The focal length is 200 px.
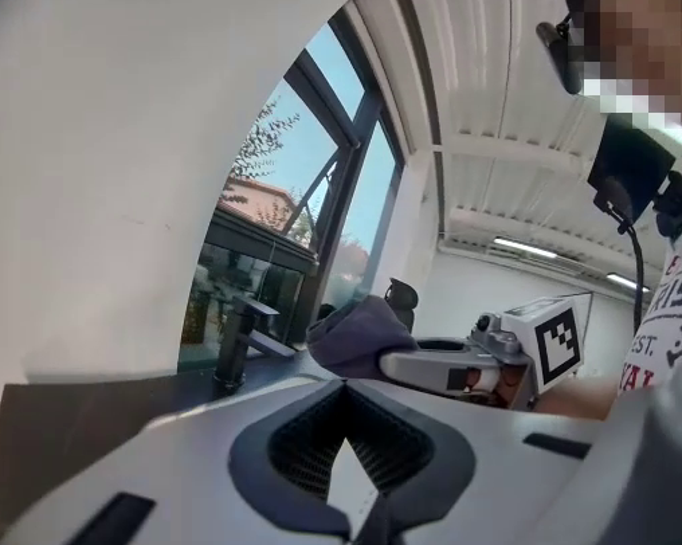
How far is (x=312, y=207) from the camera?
1.19 meters

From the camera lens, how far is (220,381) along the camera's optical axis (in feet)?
1.32

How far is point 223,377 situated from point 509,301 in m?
4.67

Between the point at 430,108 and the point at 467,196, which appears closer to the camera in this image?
the point at 430,108

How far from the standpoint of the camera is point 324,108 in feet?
3.16

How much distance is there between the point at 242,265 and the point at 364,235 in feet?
4.14

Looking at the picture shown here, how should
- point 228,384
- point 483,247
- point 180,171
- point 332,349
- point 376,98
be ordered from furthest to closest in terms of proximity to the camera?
point 483,247 → point 376,98 → point 228,384 → point 180,171 → point 332,349

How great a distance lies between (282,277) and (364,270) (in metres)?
1.08

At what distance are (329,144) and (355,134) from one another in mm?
177

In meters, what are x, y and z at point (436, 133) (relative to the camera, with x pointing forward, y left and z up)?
(1.822, -1.009, 1.492)

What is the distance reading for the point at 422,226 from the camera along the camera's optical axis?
2853 millimetres

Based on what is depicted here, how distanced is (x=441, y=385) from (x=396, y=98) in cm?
205.4

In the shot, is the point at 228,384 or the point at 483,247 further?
the point at 483,247

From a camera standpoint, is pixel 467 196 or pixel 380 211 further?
pixel 467 196

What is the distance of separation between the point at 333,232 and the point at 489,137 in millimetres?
2146

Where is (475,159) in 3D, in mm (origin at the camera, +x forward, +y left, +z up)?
(2129, -1700, 1464)

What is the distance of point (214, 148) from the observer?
0.36 metres

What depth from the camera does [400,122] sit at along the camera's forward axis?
1.66m

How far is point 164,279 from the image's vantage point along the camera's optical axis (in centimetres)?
33.2

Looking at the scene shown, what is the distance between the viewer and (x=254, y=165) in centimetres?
81.7

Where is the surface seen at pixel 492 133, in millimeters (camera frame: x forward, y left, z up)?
(1662, -1618, 1530)

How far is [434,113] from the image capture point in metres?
1.59

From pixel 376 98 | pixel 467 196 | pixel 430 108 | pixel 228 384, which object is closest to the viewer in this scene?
pixel 228 384
